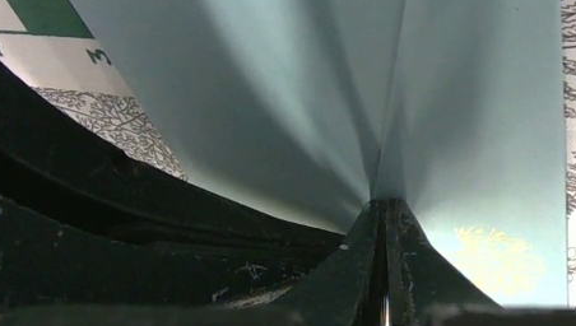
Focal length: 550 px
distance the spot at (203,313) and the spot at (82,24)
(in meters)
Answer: 0.127m
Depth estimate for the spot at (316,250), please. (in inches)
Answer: 5.7in
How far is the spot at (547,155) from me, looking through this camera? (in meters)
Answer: 0.114m
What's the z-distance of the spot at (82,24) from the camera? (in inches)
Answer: 5.8in
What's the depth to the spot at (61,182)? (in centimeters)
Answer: 10.7cm
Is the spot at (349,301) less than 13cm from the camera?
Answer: yep
